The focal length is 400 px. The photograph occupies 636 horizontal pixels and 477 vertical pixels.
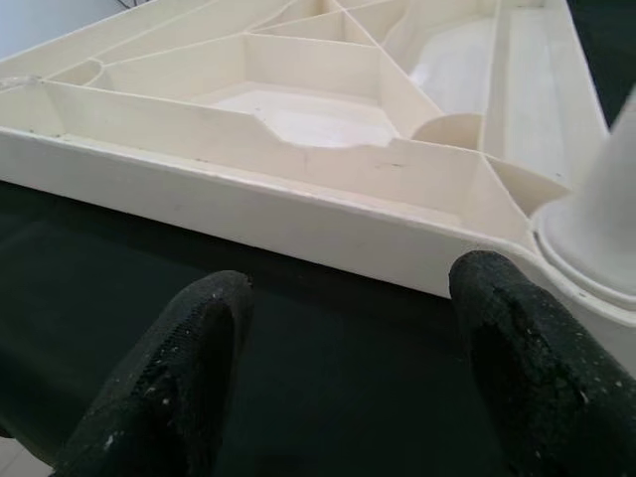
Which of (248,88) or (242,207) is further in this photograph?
(248,88)

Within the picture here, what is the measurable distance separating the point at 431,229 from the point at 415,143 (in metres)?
0.050

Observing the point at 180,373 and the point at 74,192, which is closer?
the point at 180,373

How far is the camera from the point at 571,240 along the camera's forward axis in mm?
105

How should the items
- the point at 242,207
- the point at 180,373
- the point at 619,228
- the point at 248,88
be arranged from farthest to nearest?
the point at 248,88, the point at 242,207, the point at 619,228, the point at 180,373

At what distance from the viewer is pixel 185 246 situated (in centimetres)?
17.1

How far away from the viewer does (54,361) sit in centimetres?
14.1

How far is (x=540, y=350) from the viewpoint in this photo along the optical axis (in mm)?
62

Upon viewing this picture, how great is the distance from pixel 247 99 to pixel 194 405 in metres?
0.239

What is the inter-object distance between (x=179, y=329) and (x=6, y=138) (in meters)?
0.167

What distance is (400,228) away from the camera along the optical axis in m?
0.117

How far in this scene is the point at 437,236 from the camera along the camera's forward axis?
11.3 centimetres

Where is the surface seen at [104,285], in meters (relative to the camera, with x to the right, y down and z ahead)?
(-0.086, 0.021, 0.162)

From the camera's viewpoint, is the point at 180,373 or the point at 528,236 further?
the point at 528,236

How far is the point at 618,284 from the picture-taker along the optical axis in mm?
97

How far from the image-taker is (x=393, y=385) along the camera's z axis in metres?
0.124

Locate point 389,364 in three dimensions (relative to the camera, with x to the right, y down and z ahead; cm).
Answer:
(2.3, 4.2, 13.0)

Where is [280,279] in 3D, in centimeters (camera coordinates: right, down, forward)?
(-1.4, 1.8, 15.5)

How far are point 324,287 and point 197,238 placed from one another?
6.1 cm

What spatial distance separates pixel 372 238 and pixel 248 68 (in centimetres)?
21.0

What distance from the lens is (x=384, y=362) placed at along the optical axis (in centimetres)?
13.1

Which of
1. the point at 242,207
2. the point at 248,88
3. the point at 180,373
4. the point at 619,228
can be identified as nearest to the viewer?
the point at 180,373

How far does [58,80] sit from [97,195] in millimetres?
99
